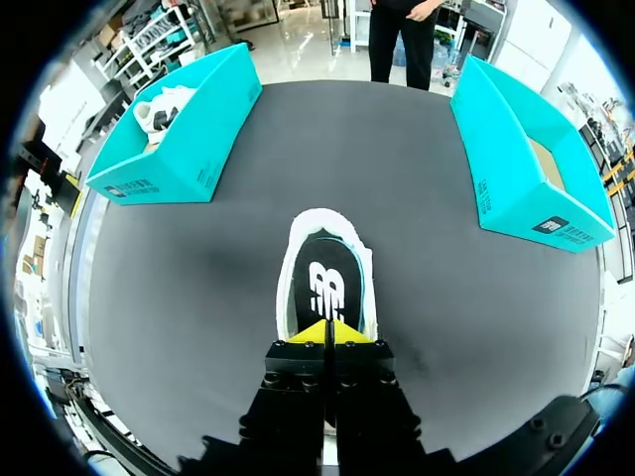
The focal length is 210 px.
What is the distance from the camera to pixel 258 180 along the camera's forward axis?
290 millimetres

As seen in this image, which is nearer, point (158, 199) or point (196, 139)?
point (196, 139)

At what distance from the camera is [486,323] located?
0.213m

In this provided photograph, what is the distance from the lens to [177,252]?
27.1 cm

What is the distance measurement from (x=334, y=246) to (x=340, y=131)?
0.238 meters

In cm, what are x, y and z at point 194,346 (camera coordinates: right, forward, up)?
(-20.0, 23.2, -15.1)

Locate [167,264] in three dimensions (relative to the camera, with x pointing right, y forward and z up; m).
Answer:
(-0.273, 0.268, -0.033)

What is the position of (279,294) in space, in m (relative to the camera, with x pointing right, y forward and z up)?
(-0.042, 0.162, -0.040)

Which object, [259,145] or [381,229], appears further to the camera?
[259,145]

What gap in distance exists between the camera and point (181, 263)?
26.6 centimetres

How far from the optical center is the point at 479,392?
0.185 meters

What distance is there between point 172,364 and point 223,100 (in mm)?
442

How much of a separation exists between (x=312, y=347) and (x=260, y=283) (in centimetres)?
18.7

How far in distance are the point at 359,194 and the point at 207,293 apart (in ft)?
0.825

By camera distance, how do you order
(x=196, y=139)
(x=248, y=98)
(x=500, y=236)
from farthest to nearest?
(x=248, y=98), (x=500, y=236), (x=196, y=139)

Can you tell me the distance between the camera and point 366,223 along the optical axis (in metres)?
0.260

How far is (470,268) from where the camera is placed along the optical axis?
0.770ft

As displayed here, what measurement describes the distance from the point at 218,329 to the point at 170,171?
0.720 feet

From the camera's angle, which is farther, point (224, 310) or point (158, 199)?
point (158, 199)

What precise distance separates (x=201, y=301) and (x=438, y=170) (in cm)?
40.1

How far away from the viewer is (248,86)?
0.303 m

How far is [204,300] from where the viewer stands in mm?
249

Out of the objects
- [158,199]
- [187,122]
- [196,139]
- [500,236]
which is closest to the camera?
[187,122]
